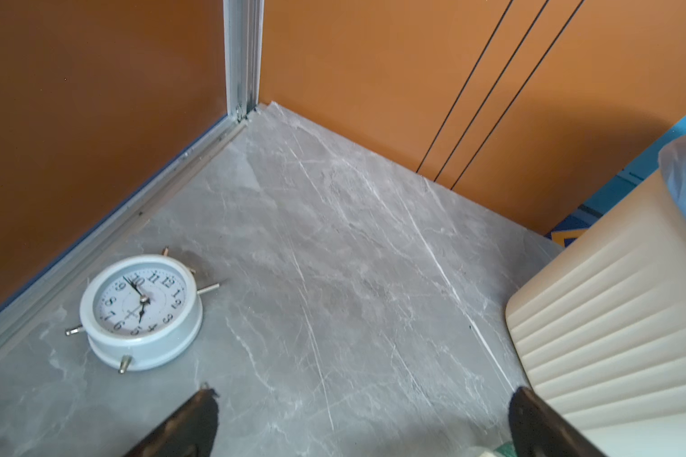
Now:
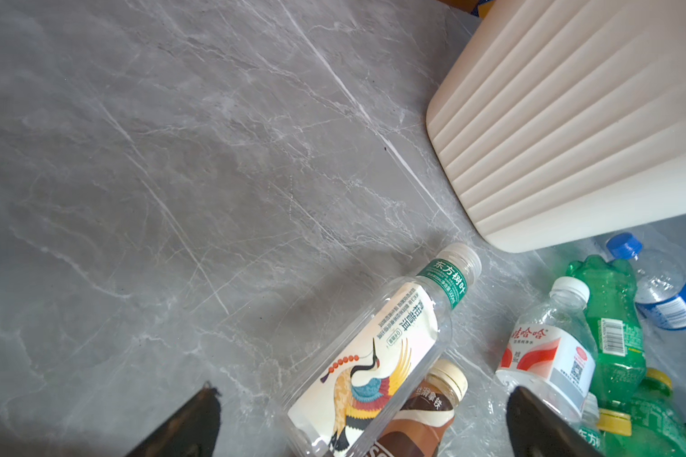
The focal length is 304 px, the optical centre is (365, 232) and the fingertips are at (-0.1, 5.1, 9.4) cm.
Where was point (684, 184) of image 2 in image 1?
out of view
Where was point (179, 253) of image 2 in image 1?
[312, 367]
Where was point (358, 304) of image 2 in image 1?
out of view
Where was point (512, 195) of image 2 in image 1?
[586, 399]
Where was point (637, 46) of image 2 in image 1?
[677, 310]
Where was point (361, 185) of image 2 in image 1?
[448, 352]
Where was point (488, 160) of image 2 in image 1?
[561, 362]
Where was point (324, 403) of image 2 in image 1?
out of view
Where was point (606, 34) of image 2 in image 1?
[655, 296]
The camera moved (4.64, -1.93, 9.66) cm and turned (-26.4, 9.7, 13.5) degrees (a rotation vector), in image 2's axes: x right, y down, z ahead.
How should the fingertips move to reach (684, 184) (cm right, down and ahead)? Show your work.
Same point in image 1: out of view, so can't triangulate
Depth ≈ 17.7 cm
Right of the camera ≈ 18.7 cm
Down from the camera ≈ -2.6 cm
Offset = (right, down, depth) - fingertips = (18.7, -2.6, 17.7) - (-0.1, 5.1, 9.4) = (18.8, -7.7, 8.3) cm
Would the fingertips close on that exact spot? no
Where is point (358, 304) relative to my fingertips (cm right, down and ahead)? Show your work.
Same point in image 1: out of view, so can't triangulate
Depth ≈ 26.9 cm
Right of the camera ≈ -0.6 cm
Down from the camera ≈ 6.0 cm
Offset = (right, down, depth) - fingertips = (-0.6, 6.0, 26.9) - (-0.1, 5.1, 9.4) = (-0.5, 0.9, 17.5) cm
Would the fingertips close on that exact spot? no
